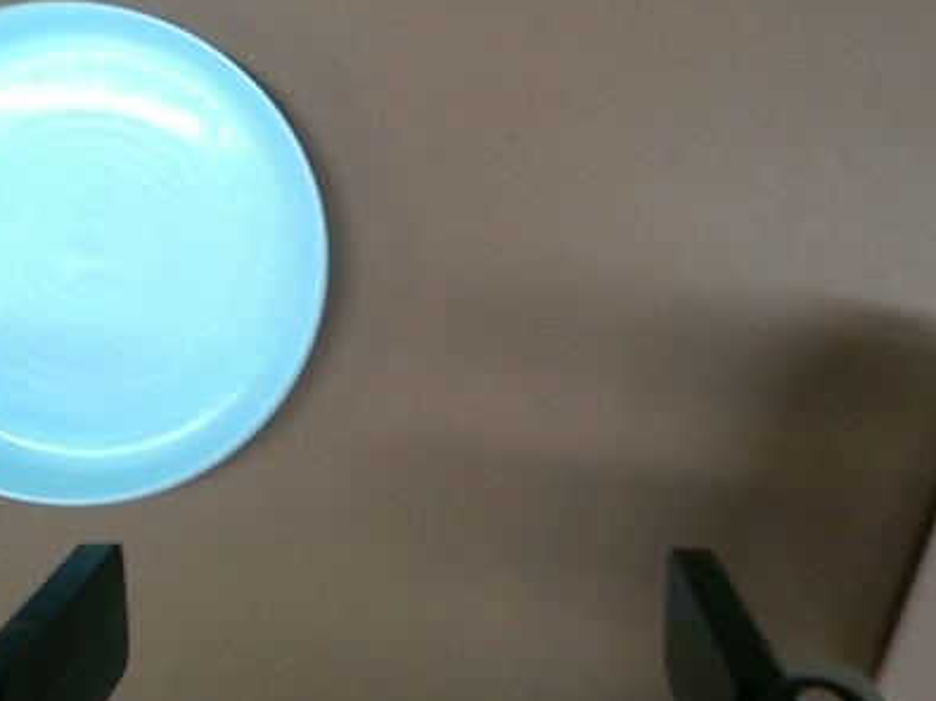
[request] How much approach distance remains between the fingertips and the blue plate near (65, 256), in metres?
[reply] 0.188 metres along the approach axis.
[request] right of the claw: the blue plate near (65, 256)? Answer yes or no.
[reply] no
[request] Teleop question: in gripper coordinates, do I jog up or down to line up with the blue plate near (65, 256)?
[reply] Move up.
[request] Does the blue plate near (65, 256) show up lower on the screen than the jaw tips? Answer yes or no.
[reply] No.
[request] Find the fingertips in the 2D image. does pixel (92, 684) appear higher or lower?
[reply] Pixel (92, 684) is lower in the 2D image.
